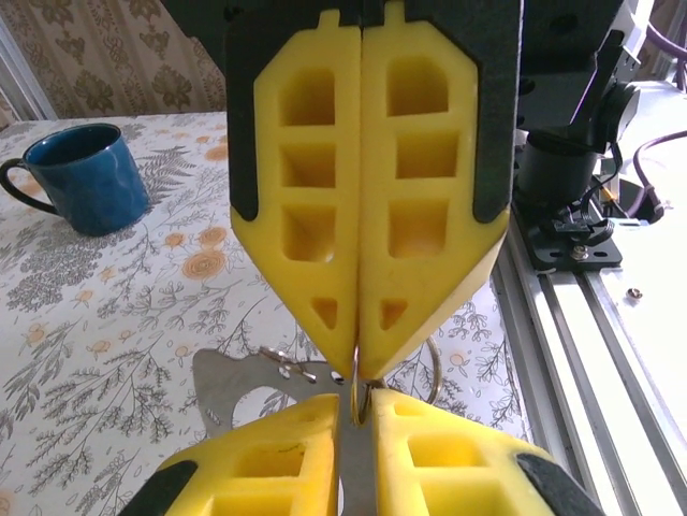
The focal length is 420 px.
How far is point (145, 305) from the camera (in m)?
0.353
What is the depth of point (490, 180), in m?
0.068
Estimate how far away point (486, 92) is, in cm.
6.8
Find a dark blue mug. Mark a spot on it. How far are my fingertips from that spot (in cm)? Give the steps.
Where the fingertips would meet: at (355, 411), depth ≈ 9.4 cm
Dark blue mug: at (84, 167), depth ≈ 37.6 cm
Ahead = object depth - fingertip depth = 37.6 - 9.4 = 28.2 cm
Right of the fingertips ≈ -24.1 cm
Down from the fingertips ≈ -11.7 cm
Straight-line distance = sqrt(ahead^2 + right^2 + down^2) = sqrt(28.2^2 + (-24.1)^2 + (-11.7)^2) = 38.9 cm
